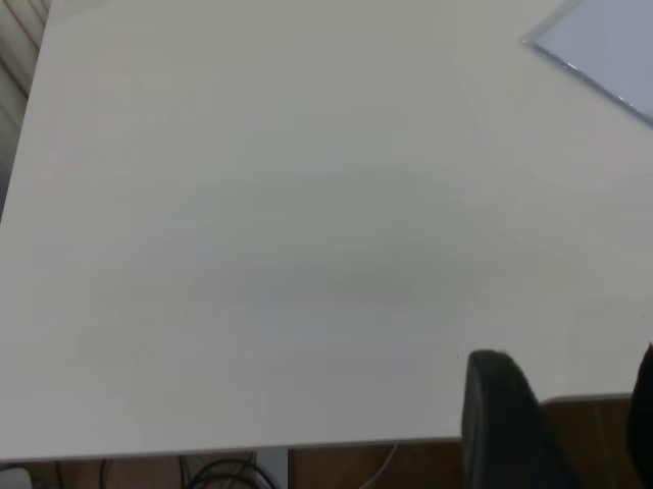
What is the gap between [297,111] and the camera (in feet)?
1.90

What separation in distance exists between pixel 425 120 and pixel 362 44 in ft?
0.35

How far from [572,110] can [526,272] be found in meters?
0.17

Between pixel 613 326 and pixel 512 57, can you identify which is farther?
pixel 512 57

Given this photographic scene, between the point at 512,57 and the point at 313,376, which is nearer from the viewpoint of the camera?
the point at 313,376

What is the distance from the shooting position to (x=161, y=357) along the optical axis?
48.8 centimetres

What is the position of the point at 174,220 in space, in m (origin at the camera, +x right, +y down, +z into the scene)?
(-0.136, -0.027, 0.539)

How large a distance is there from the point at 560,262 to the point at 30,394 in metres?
0.42

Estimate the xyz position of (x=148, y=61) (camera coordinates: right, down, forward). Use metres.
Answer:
(-0.181, -0.187, 0.618)

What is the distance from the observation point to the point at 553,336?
472 mm

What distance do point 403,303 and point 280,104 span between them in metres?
0.23

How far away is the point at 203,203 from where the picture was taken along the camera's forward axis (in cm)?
54.5

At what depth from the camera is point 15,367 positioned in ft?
1.62

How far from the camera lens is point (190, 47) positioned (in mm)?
622

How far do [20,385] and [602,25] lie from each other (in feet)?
1.95

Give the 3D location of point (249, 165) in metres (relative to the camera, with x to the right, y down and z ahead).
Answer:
(-0.075, -0.077, 0.558)

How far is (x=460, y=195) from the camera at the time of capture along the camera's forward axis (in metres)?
0.53

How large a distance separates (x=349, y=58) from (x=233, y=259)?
0.23 meters

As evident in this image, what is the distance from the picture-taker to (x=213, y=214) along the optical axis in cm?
54.0

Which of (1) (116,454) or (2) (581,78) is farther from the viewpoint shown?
(2) (581,78)

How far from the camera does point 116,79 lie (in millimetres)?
611
